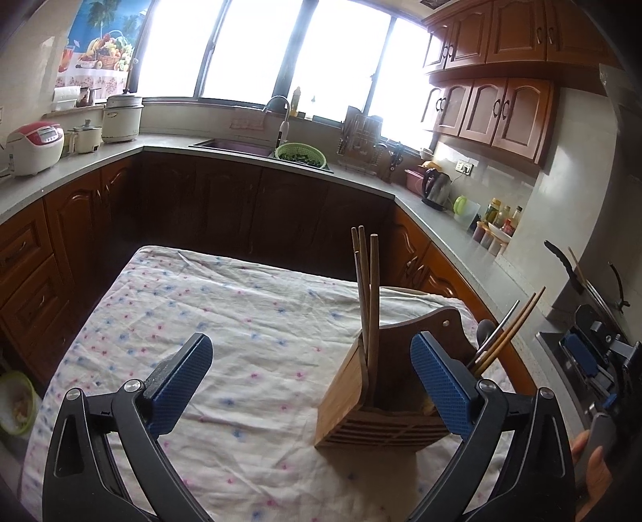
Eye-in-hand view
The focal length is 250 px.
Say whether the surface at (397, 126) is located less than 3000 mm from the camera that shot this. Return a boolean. true
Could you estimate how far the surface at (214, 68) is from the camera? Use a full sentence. Measured from the camera, the surface at (214, 68) is 1389 mm away.
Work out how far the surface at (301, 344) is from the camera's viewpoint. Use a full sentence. The camera depth at the surface at (301, 344) is 350 mm.
